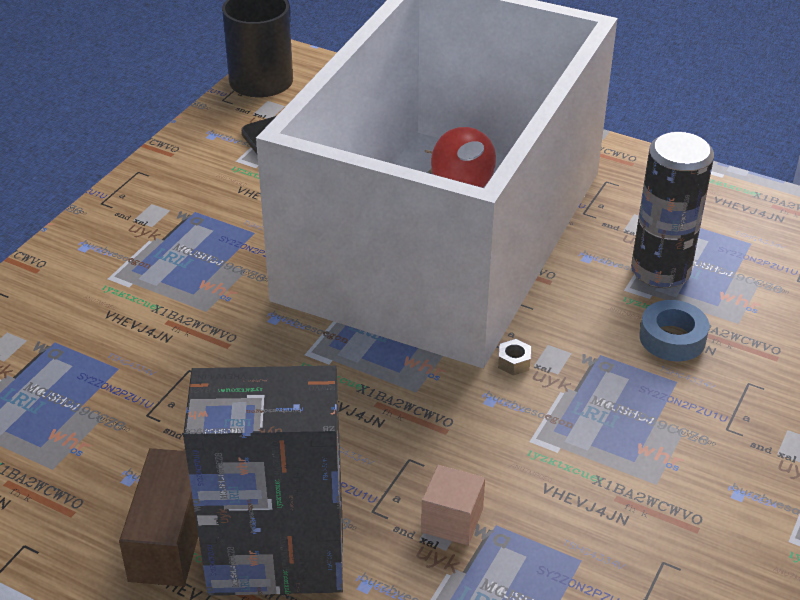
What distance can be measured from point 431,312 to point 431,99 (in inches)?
12.30

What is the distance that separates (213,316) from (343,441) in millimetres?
185

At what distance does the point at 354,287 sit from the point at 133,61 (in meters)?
2.057

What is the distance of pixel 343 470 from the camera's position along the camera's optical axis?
99.3 centimetres

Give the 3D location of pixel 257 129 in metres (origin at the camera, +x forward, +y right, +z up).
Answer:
(1.322, -0.144, 0.172)

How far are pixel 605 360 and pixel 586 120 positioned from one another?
0.744 ft

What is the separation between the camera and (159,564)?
2.944 ft

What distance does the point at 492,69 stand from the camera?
1.243 metres

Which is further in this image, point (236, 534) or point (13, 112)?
point (13, 112)

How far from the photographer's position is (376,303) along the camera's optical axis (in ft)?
3.554

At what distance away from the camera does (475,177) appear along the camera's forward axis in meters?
1.213

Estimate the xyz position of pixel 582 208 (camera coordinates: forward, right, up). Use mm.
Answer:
(1240, 172, 86)

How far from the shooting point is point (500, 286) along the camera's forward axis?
1.052m

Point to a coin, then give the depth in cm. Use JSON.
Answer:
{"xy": [470, 151], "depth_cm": 119.5}

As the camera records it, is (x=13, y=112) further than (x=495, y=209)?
Yes

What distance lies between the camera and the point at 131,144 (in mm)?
2738

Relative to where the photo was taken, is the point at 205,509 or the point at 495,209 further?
the point at 495,209

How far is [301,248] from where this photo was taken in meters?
1.081
